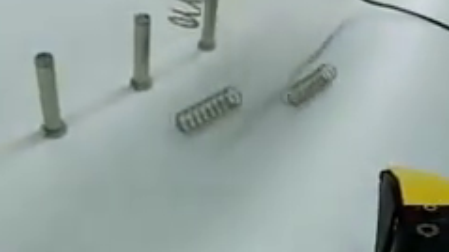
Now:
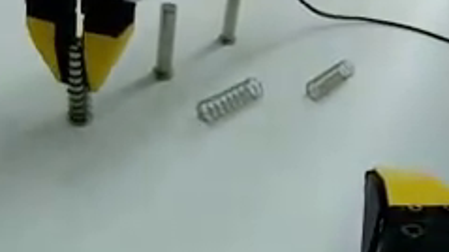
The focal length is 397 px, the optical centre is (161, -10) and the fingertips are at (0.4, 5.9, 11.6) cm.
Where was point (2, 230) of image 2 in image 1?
out of view
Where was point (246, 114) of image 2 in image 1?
[225, 122]
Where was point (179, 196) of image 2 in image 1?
[158, 207]
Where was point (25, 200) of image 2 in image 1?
[9, 209]
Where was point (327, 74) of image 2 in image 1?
[309, 78]
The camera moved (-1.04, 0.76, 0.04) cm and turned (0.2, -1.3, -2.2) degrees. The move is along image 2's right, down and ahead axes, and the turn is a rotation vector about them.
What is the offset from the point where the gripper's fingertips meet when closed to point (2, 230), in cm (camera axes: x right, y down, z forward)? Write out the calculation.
Match in image 1: out of view, so can't triangulate
Estimated depth ~ 15.8 cm
Right of the camera ~ -7.8 cm
Down from the camera ~ 11.8 cm
Offset = (right, down, depth) - fingertips = (-7.8, 11.8, 15.8) - (0.4, 5.9, 11.6) = (-8.2, 5.9, 4.2) cm
Between the fingers? no
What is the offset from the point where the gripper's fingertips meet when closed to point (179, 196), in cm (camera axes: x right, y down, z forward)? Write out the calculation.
Match in image 1: (158, 207)
Lens distortion: too large to triangulate
Estimated depth ~ 19.2 cm
Right of the camera ~ 1.0 cm
Down from the camera ~ 11.0 cm
Offset = (right, down, depth) - fingertips = (1.0, 11.0, 19.2) - (0.4, 5.9, 11.6) = (0.6, 5.1, 7.6) cm
Between the fingers? no
